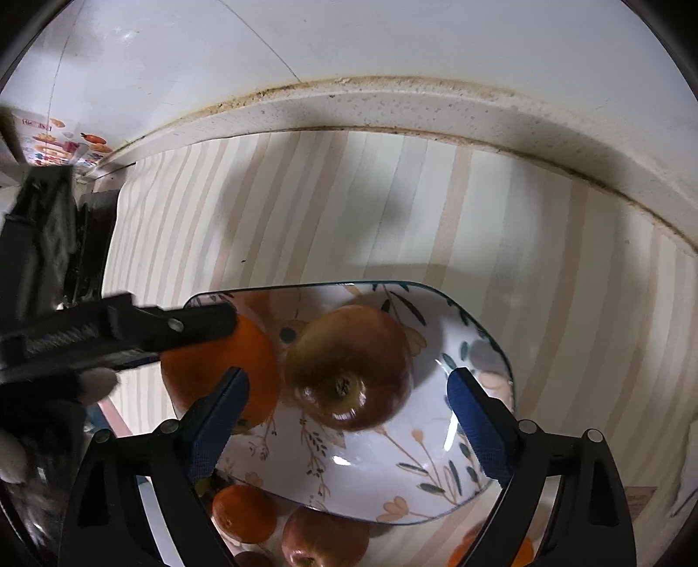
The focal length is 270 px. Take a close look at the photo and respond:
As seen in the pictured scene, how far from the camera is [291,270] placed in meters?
0.195

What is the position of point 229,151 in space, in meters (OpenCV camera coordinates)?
(-0.124, -0.153, 0.235)

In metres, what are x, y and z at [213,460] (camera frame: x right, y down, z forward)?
(-0.045, 0.055, 0.071)

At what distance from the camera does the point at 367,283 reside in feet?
0.472

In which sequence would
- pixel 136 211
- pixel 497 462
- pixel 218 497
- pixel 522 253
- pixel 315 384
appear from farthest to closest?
pixel 136 211 → pixel 218 497 → pixel 522 253 → pixel 315 384 → pixel 497 462

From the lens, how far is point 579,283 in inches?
4.77

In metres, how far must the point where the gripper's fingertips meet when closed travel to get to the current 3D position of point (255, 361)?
0.049

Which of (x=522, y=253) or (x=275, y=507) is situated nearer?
(x=522, y=253)

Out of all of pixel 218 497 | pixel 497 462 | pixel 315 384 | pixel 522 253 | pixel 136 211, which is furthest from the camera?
pixel 136 211

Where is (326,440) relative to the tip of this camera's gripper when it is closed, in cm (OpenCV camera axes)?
(-1.5, 6.4, 4.0)

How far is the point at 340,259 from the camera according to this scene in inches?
7.14

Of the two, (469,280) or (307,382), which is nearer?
(307,382)

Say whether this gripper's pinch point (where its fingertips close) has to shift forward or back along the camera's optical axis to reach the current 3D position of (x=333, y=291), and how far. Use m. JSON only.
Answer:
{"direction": "forward", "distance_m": 0.023}

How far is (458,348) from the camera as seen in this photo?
0.442 ft

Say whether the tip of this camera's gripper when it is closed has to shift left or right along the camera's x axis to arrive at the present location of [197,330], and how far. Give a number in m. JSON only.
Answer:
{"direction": "left", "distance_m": 0.070}

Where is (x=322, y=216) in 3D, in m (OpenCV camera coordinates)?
(-0.018, -0.057, 0.188)

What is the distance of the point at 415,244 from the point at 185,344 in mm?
141

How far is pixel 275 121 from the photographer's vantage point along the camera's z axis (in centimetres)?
19.4

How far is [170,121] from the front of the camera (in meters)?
0.223

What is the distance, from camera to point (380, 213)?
0.172 meters

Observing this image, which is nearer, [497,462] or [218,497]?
[497,462]

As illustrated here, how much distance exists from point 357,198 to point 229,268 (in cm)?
12.6

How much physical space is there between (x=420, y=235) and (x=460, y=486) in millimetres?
158

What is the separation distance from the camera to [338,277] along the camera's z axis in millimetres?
181

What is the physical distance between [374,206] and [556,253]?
12.4 centimetres

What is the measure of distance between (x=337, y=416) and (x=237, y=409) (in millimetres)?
43

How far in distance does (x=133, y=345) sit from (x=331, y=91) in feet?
0.611
